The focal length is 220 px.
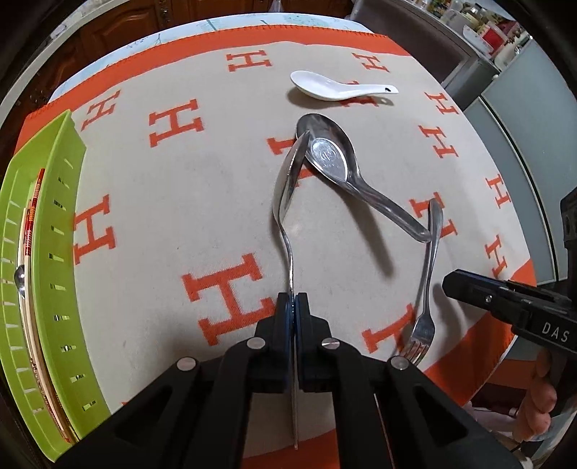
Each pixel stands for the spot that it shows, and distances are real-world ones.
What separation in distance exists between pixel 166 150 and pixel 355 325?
0.18 meters

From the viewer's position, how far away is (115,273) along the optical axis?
0.12 m

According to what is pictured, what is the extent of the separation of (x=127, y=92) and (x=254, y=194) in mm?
205

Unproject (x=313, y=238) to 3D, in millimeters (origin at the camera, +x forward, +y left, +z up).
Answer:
(140, -17, 4)

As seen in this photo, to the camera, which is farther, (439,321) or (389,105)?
(389,105)

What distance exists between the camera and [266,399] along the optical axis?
112mm

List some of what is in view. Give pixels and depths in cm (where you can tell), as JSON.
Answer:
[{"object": "green tray", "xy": [54, 253]}, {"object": "shiny spoon", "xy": [285, 194], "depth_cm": 14.3}, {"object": "fork", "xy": [428, 260], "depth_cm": 14.9}, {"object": "white spoon", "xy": [324, 86], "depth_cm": 16.7}, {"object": "cloth", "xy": [162, 216], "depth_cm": 13.0}, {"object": "fat metal soup spoon", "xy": [331, 159], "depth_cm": 15.4}]

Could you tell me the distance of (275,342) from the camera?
8.2 centimetres

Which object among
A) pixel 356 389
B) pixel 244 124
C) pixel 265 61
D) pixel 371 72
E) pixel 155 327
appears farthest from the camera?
pixel 371 72

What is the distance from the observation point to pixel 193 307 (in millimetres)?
120

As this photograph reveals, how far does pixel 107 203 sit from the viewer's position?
0.409ft

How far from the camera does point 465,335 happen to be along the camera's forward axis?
139 mm

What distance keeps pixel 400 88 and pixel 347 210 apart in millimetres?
219

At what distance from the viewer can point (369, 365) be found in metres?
0.07

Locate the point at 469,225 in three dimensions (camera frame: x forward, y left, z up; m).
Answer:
(0.168, -0.185, 0.019)

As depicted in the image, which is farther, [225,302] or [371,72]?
[371,72]

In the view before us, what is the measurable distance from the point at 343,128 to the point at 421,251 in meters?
0.12

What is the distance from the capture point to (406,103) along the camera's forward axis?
0.20m
